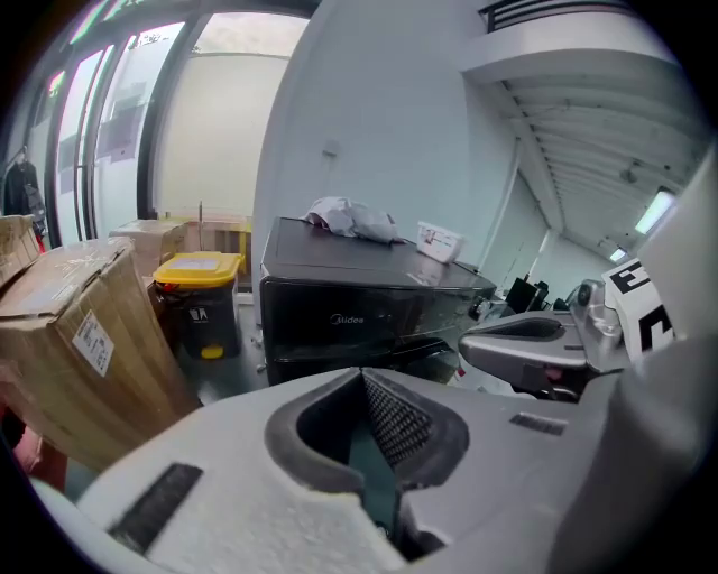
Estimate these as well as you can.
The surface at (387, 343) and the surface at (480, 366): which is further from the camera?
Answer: The surface at (387, 343).
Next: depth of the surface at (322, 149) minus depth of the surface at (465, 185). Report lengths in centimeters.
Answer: -42.7 cm.
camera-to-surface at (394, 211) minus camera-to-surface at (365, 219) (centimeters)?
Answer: 65.4 cm.
